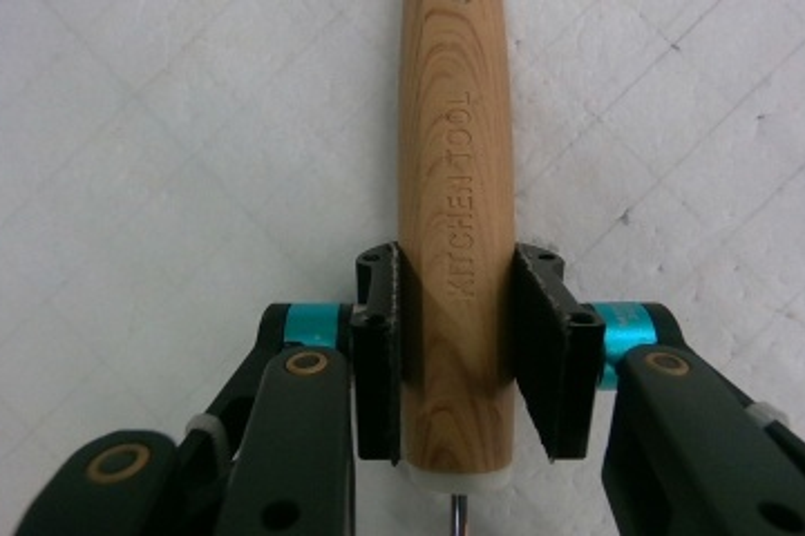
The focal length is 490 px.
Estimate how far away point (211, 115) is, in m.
0.112
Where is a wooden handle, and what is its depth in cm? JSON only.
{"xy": [455, 152], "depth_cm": 8.3}
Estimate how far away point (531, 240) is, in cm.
10.8
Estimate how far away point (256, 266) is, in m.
0.111
